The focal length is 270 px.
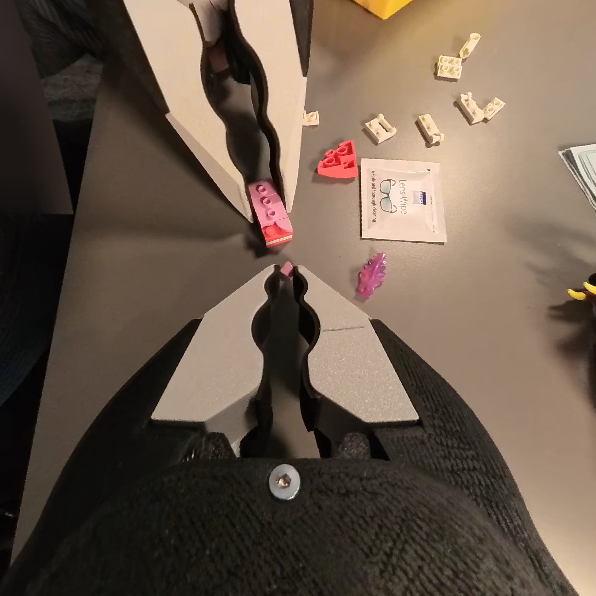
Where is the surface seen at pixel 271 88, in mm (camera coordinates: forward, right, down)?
(126, -13, -99)

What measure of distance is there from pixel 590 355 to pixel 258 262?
0.18 m

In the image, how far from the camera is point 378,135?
0.18m

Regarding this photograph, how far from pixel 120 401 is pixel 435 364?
0.14m

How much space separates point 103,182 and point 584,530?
0.31m

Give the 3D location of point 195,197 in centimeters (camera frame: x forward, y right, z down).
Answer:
(16.5, -6.4, -6.2)

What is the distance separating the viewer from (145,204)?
162mm

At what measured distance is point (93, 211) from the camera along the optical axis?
159 millimetres

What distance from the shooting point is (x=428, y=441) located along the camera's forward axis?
0.06 m

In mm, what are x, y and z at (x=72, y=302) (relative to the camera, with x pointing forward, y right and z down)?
(144, -124, 2)

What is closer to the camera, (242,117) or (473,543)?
(473,543)

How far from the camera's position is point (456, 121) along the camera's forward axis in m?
0.19

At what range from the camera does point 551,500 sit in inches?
5.20

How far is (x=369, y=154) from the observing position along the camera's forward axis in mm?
180

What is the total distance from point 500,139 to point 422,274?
0.12m

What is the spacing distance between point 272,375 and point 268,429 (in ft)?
0.08

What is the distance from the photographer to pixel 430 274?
15.9 centimetres

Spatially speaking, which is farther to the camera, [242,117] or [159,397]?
[242,117]

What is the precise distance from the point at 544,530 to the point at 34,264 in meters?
0.34

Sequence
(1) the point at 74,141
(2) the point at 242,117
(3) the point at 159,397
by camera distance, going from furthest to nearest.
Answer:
(1) the point at 74,141
(2) the point at 242,117
(3) the point at 159,397

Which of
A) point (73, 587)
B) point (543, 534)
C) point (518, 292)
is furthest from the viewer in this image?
point (518, 292)

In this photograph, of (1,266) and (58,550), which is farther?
(1,266)

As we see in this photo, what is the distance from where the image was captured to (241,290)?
0.11 m
